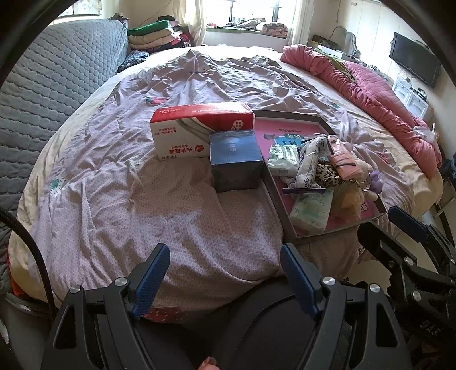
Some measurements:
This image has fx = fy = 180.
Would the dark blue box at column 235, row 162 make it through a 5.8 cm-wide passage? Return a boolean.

false

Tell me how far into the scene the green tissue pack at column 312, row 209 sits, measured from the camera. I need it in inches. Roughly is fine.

That's 8 in.

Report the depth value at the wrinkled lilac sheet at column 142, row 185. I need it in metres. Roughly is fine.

Close to 0.27 m.

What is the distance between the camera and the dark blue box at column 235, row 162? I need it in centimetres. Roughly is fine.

It's 24 cm away.

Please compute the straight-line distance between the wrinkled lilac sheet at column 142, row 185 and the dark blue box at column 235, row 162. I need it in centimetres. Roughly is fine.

Estimated: 16 cm.

